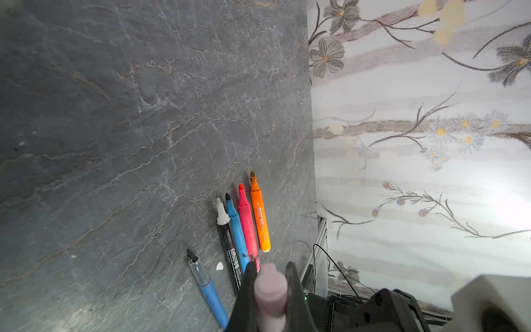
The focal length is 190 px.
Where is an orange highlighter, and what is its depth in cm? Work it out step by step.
Pixel: (257, 199)
Endpoints: (252, 171), (266, 252)
Size in the image = sqrt((266 - 252)**2 + (252 - 171)**2) = 82 px
Real size ~ 11.9 cm
Distance from the camera = focal length * real size / size in the image = 190 * 11.9 / 82 = 27.6 cm
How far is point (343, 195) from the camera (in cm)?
65.2
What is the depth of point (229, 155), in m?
0.221
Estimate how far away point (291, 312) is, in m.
0.062
